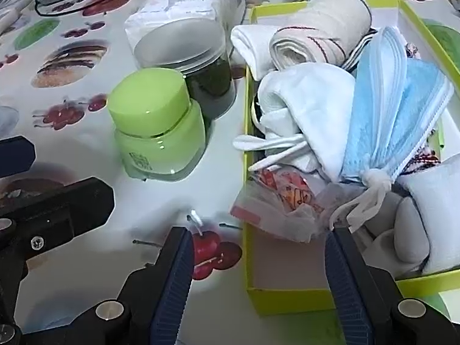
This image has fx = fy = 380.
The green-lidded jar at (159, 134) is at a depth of 22 centimetres.
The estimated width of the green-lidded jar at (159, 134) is 6 centimetres.
